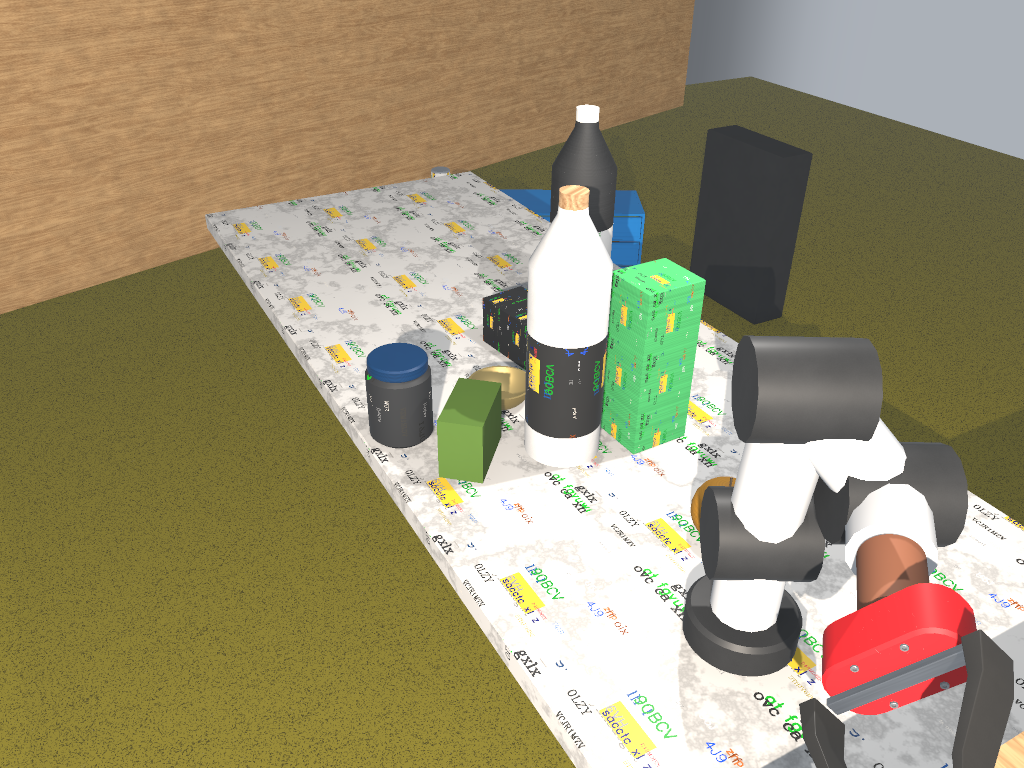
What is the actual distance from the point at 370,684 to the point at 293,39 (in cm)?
290.6

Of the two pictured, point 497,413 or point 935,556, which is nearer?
point 935,556

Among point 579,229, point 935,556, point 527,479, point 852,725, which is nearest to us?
point 935,556

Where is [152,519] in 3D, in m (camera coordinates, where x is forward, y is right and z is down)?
(2.366, -0.957, 0.361)

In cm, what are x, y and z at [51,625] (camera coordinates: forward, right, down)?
(204.7, -106.0, 55.6)

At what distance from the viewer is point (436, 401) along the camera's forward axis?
3.691 ft

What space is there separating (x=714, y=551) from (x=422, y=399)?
41.3cm

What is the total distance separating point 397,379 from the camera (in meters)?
0.985

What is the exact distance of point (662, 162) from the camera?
5020 millimetres

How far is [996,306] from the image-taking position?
3514 mm

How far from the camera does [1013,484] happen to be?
8.335 feet

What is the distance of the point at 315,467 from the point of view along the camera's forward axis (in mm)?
2569

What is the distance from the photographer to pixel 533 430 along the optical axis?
1.004 meters

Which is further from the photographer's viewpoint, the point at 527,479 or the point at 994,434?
the point at 994,434

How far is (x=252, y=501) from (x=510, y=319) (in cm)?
149.4

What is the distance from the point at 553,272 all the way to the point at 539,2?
4.322 meters

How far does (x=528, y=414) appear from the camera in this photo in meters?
1.004
